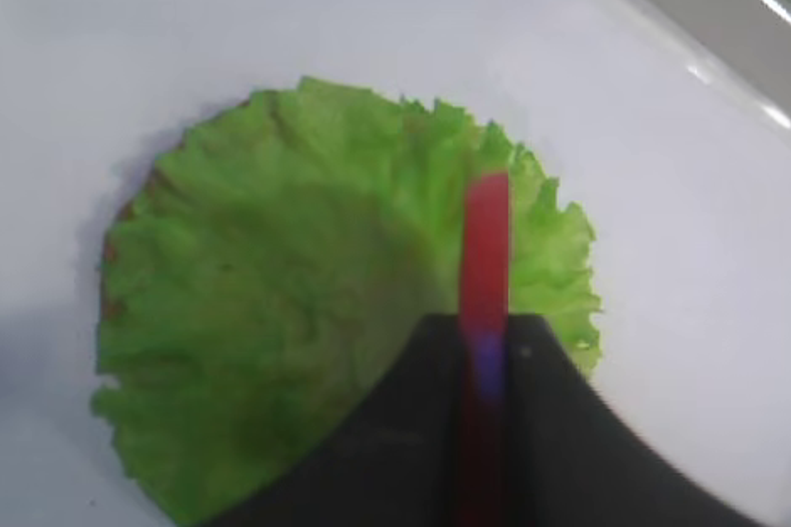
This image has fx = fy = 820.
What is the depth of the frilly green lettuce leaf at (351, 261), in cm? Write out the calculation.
Actual size ≈ 11.0 cm
Edges: (98, 356), (557, 186)
Size in the image = √((557 − 98)² + (356 − 186)²) = 489 px
Depth = focal length × actual size / size in the image = 820 × 11.0 / 489 = 18.4 cm
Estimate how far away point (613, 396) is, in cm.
22.9
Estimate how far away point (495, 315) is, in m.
0.12
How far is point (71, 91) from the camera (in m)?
0.20
